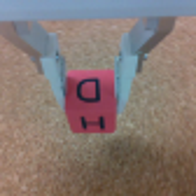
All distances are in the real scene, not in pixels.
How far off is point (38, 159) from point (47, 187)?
31 millimetres

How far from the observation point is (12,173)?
0.24m

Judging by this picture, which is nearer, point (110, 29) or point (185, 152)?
point (185, 152)

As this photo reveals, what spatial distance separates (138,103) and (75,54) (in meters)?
0.11

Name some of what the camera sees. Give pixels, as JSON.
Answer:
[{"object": "block", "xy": [92, 101]}]

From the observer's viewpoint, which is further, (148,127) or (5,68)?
(5,68)

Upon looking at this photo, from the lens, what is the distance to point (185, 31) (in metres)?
0.33

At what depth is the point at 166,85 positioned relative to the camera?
0.941 feet

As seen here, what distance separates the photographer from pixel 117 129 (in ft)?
0.86

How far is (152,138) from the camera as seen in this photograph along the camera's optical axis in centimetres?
25.2

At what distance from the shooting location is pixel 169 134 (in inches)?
9.97

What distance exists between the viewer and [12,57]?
0.34 meters

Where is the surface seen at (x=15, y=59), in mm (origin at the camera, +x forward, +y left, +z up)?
(334, 115, 53)

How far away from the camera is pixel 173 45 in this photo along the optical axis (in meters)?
0.32

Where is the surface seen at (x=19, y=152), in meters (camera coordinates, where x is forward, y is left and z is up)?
(0.257, 0.084, -0.057)

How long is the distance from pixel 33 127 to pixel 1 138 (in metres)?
0.04

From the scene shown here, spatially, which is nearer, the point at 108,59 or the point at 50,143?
the point at 50,143

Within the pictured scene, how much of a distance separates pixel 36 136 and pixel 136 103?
0.12 metres
